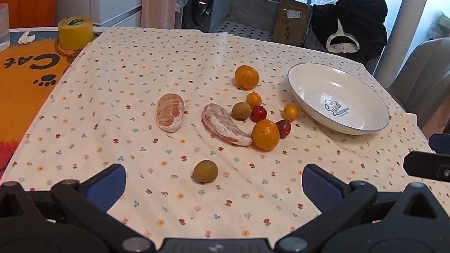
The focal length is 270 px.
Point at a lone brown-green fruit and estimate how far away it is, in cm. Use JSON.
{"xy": [205, 171], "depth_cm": 29.3}
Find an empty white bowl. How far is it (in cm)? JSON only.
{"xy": [311, 78], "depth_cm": 51.3}
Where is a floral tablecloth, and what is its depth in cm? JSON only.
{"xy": [160, 78], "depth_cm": 46.0}
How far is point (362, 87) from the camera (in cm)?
50.1
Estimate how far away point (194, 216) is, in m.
0.26
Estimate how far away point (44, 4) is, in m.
0.85
